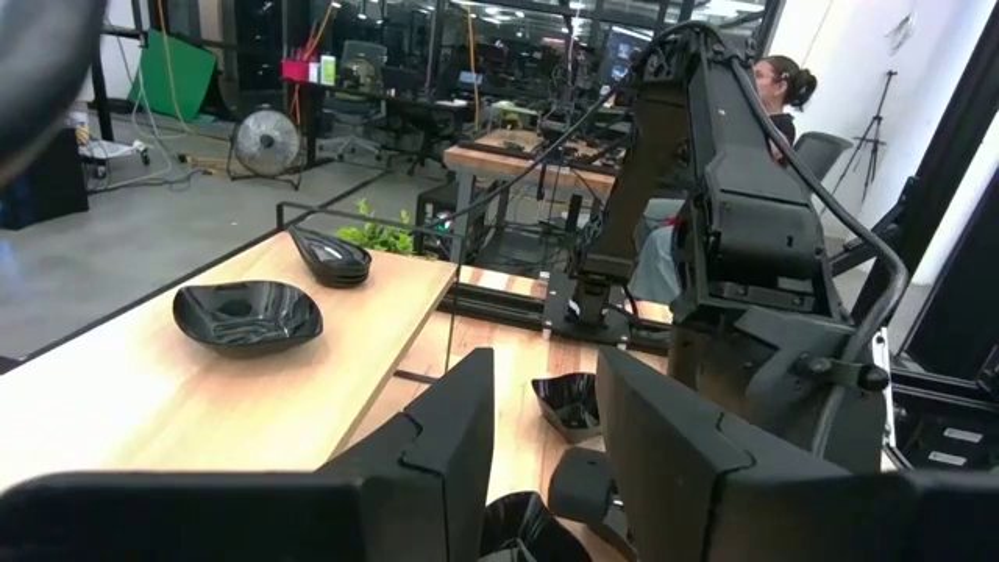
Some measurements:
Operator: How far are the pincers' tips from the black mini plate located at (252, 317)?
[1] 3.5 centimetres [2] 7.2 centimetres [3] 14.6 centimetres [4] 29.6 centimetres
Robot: [4] 29.6 centimetres
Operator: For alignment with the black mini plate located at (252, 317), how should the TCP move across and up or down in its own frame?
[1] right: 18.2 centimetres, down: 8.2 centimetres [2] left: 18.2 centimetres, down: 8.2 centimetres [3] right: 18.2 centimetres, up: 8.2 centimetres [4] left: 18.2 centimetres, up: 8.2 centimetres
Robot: [2] left: 18.2 centimetres, down: 8.2 centimetres
